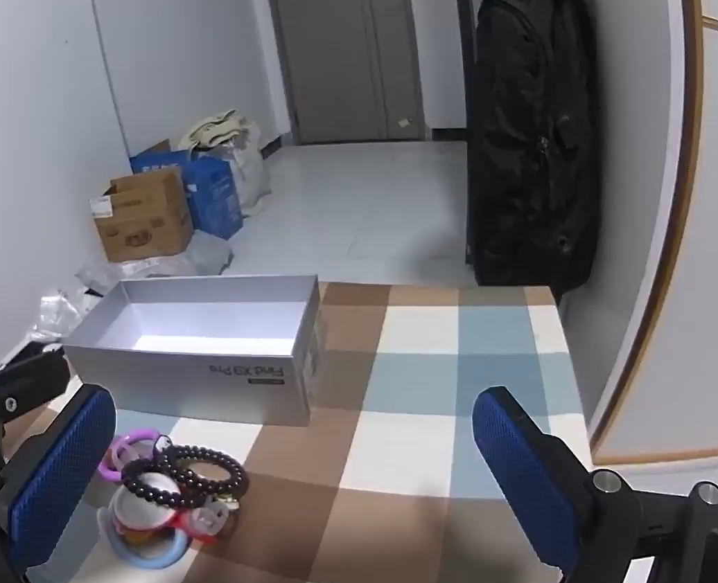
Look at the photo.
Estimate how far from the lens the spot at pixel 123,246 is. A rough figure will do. About 114 centimeters
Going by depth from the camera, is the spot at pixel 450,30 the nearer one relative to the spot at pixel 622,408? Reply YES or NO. NO
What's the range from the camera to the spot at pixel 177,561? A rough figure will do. About 19 centimeters
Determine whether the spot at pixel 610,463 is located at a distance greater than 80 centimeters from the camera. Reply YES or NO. NO
